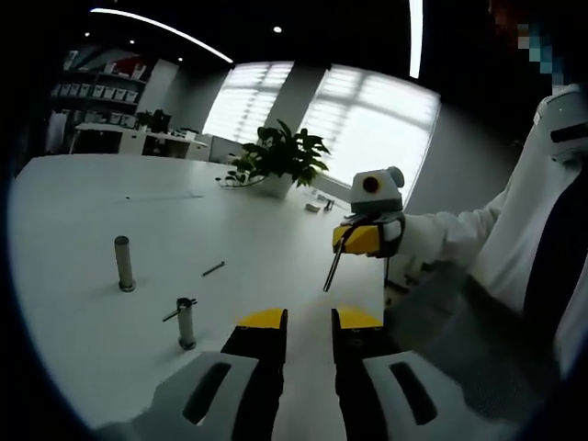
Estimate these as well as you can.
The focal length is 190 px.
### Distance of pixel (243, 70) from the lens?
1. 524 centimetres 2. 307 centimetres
2.

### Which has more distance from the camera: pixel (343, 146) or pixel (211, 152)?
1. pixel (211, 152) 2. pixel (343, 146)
2.

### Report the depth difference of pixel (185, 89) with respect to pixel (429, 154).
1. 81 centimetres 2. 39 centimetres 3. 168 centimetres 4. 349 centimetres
3.

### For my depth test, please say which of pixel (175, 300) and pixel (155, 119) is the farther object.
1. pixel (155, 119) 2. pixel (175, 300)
1.

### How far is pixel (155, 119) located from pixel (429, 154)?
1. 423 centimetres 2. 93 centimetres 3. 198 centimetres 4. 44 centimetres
1.

